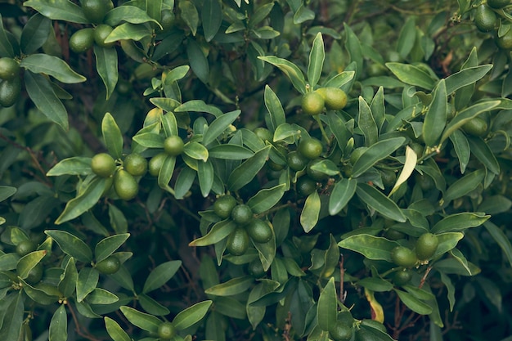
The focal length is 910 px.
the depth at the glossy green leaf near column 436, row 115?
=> Approx. 78 cm.
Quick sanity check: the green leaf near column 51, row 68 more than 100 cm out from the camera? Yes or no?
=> No.
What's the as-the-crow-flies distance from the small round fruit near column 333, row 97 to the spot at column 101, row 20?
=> Approx. 22 cm.
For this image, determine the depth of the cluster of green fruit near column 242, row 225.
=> Approx. 82 cm.
